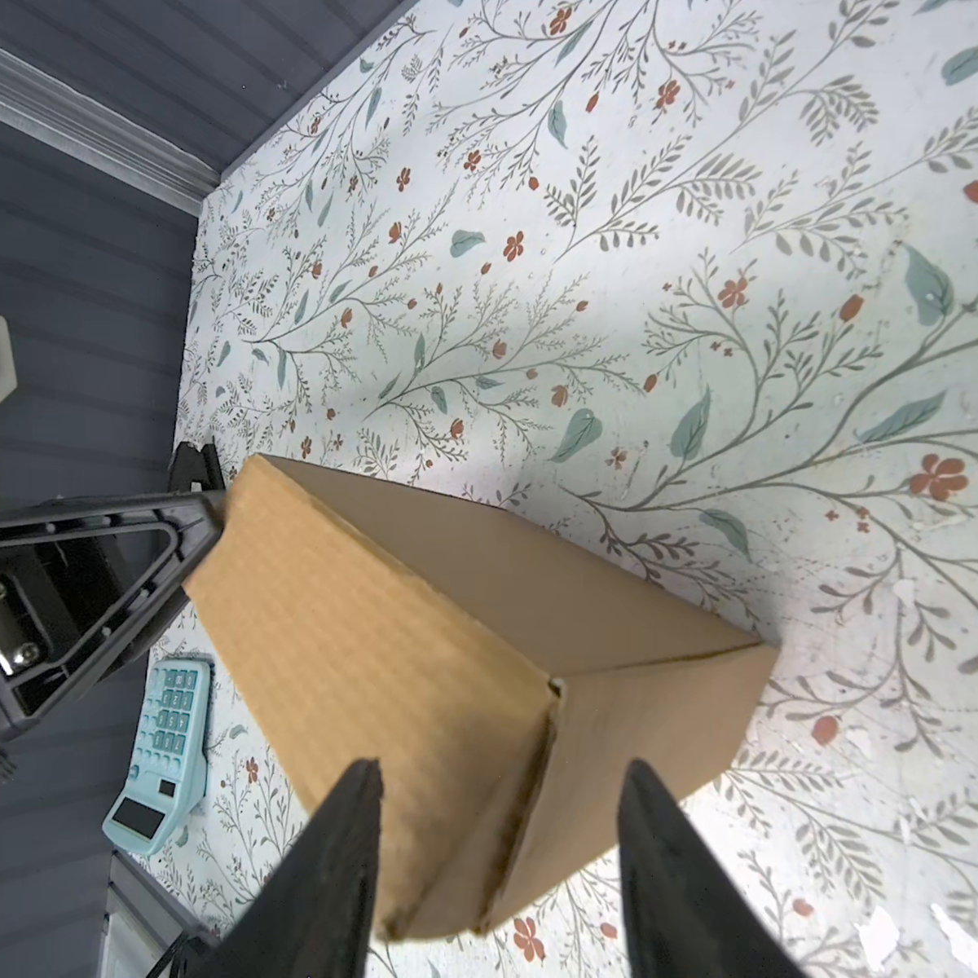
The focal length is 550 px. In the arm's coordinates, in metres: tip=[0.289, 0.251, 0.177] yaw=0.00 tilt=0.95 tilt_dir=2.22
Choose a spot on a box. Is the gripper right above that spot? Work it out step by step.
Box: at (432, 640)
Where the gripper would land: (528, 777)
Error right in the image ≈ -0.023 m
Error up in the image ≈ 0.023 m
Image right, in the arm's axes = (cos(yaw), sin(yaw)) = (cos(0.00), sin(0.00)) = (1.000, 0.000)
Image up, in the arm's axes = (-sin(yaw), cos(yaw)) = (0.000, 1.000)
Move = error right × image right + error up × image up = -0.023 × (1.000, 0.000) + 0.023 × (0.000, 1.000) = (-0.023, 0.023) m
Target = tip + move = (0.289, 0.251) + (-0.023, 0.023) = (0.266, 0.274) m
Distance to move = √((-0.023)² + 0.023²) = 0.033 m
Lined up (within 0.02 m)? 0.033 ≥ 0.02, so no
